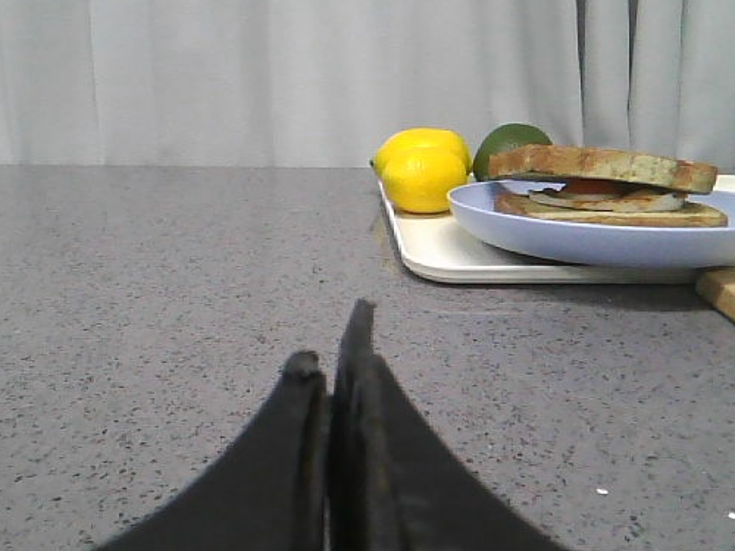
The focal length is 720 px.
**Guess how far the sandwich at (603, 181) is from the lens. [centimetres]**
The sandwich at (603, 181) sits about 50.1 centimeters away.

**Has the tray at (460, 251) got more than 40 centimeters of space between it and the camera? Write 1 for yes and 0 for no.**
1

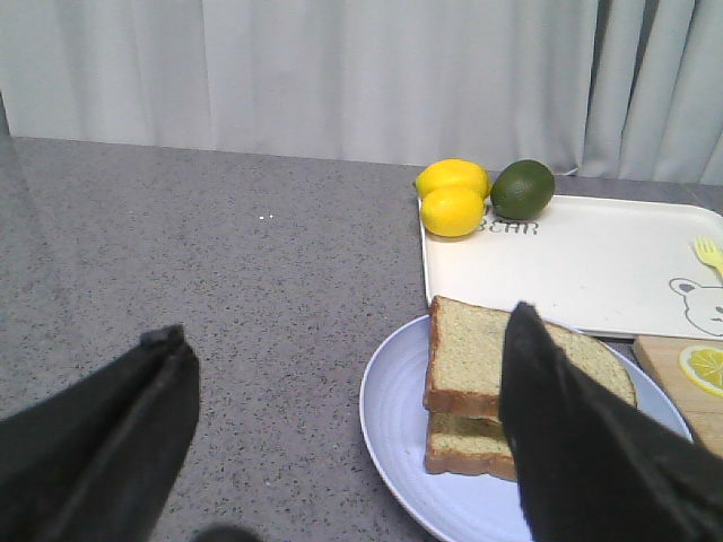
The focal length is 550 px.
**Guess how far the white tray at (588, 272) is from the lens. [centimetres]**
The white tray at (588, 272) sits about 58.4 centimeters away.

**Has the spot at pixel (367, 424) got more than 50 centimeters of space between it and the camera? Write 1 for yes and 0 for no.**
0

